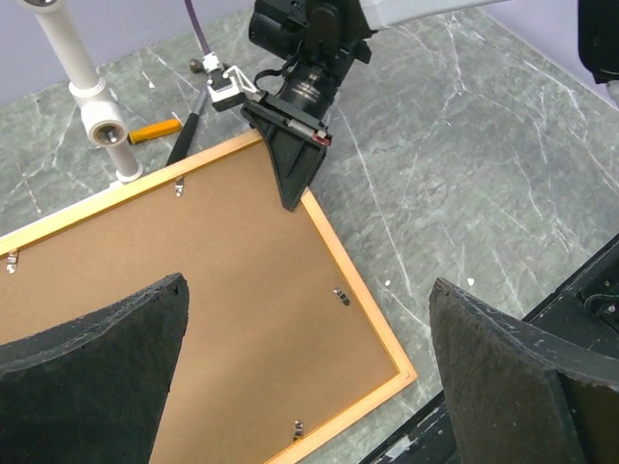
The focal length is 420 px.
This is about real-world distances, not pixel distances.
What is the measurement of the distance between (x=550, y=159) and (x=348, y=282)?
1.257 feet

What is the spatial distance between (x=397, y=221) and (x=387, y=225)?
0.02m

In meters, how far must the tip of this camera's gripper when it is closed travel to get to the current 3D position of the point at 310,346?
0.34

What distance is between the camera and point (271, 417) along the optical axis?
0.43 meters

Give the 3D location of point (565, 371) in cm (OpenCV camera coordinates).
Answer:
(4.2, 2.3, 6.6)

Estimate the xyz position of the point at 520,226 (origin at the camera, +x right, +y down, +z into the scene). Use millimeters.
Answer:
(289, -7, 557)

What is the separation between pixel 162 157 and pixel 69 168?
0.13 m

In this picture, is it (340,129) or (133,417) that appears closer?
(133,417)

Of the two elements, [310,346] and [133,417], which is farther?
[310,346]

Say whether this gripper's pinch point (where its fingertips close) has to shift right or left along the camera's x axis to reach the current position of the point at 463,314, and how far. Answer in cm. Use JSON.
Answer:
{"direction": "right", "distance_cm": 4.1}

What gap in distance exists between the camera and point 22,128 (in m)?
0.63

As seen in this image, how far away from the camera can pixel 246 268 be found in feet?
1.51

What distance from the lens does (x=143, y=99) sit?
0.66 m

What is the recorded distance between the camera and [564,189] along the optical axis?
0.59m

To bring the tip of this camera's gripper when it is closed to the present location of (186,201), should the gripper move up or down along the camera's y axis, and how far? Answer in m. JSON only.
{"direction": "up", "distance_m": 0.050}

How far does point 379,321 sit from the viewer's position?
0.47m

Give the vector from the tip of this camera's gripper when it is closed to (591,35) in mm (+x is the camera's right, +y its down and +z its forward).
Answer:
(212, -166, 154)

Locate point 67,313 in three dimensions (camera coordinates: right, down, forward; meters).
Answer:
(-0.227, 0.077, 0.398)

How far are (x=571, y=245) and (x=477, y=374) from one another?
1.779 ft

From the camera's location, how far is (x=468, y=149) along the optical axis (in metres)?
0.62

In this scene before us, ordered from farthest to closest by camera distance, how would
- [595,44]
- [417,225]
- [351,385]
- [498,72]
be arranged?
[498,72] → [417,225] → [351,385] → [595,44]

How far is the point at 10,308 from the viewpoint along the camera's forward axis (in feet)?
1.27

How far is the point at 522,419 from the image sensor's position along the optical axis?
0.08 meters

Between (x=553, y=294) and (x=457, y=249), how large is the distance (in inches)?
5.08

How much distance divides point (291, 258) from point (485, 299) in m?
0.24

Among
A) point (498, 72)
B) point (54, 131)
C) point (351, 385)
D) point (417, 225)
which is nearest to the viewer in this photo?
point (351, 385)

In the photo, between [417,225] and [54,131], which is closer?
[417,225]
